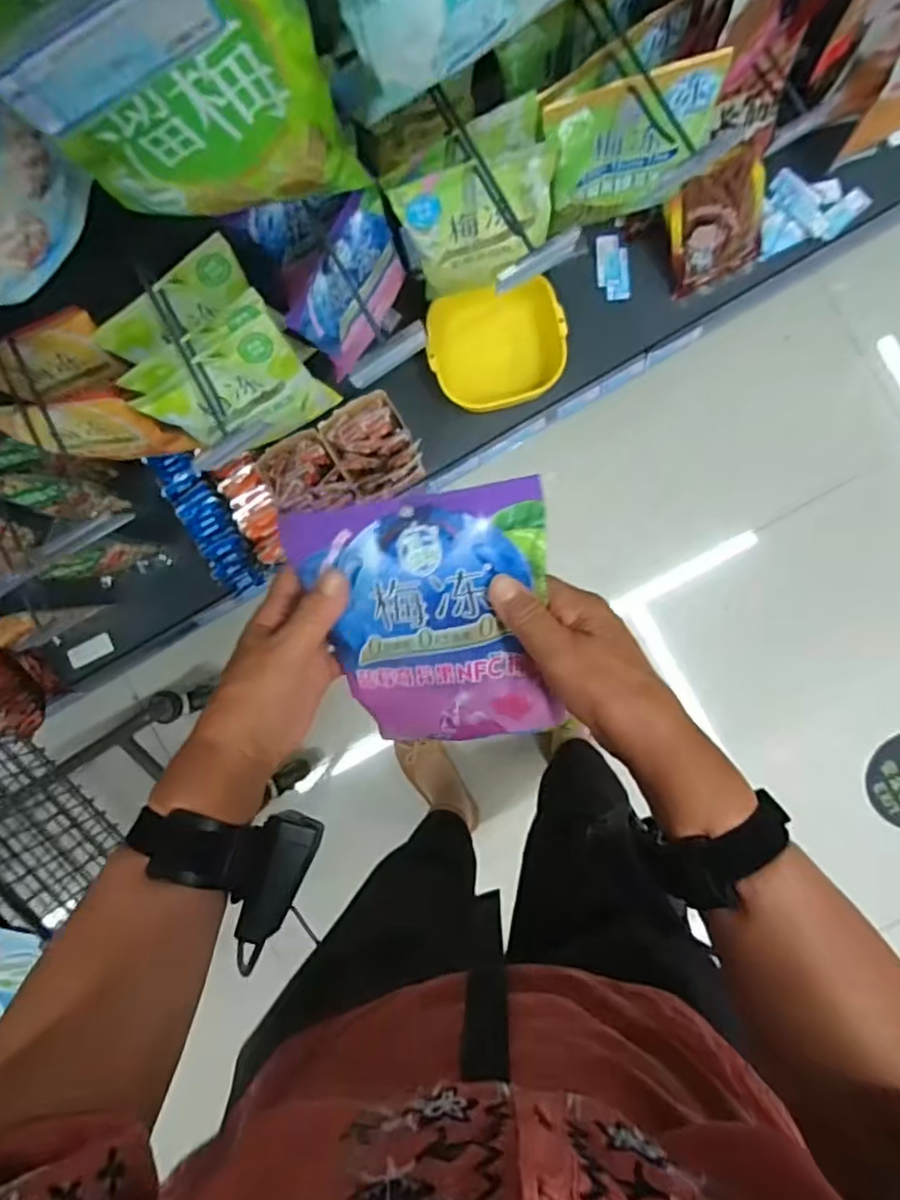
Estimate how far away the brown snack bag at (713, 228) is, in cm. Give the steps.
Edge pixels: (752, 141), (678, 295)
Physical span ≈ 26.7 cm
Apparent span = √((752 − 678)² + (295 − 141)²) = 171 px
Focal length ≈ 630 px
Depth = focal length × physical span / apparent span = 630 × 26.7 / 171 = 98.4 cm
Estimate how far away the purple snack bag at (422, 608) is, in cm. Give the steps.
Edge pixels: (284, 553), (546, 513)
Physical span ≈ 17.5 cm
Apparent span = √((546 − 284)² + (553 − 513)²) = 265 px
Depth = focal length × physical span / apparent span = 630 × 17.5 / 265 = 41.6 cm
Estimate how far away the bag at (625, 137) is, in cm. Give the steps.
Edge pixels: (542, 123), (730, 64)
Physical span ≈ 21.2 cm
Apparent span = √((730 − 542)² + (123 − 64)²) = 197 px
Depth = focal length × physical span / apparent span = 630 × 21.2 / 197 = 67.8 cm
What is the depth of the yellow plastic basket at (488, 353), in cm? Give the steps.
Edge pixels: (425, 346), (568, 346)
Physical span ≈ 23.9 cm
Apparent span = 568 − 425 = 143 px
Depth = focal length × physical span / apparent span = 630 × 23.9 / 143 = 105.3 cm
